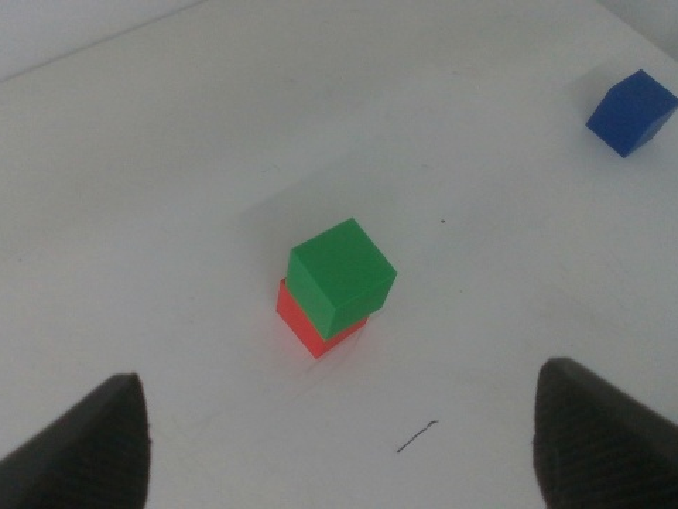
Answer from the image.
The separation between the fingertips and the green cube at (342,269) measures 11.7 in.
The red cube at (300,321) is located 14.2 in from the end effector's fingertips.
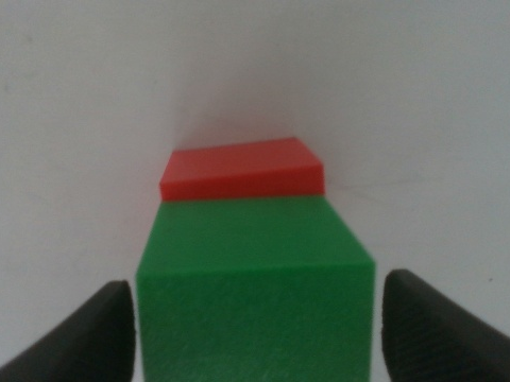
The separation between the fingertips and the red cube at (240,169) measures 2.2 in.
The green cube at (256,287) is located 1.0 in from the end effector's fingertips.
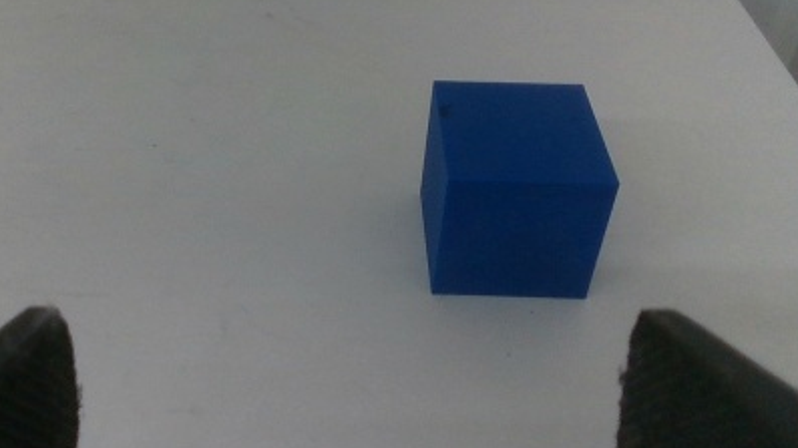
The separation between the fingertips and the blue cube measures 6.4 in.
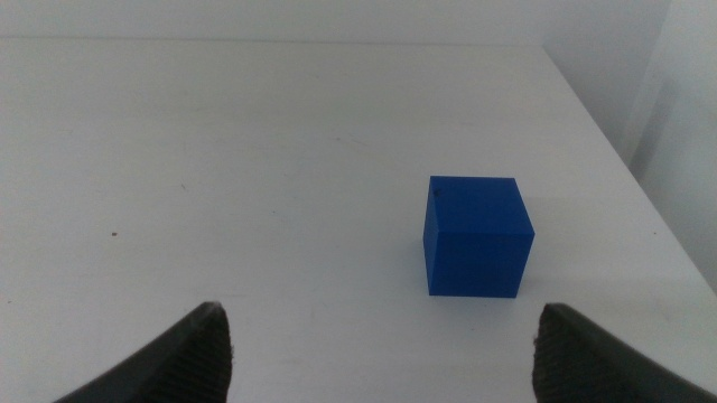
The separation between the fingertips and the blue cube measures 6.4 in.
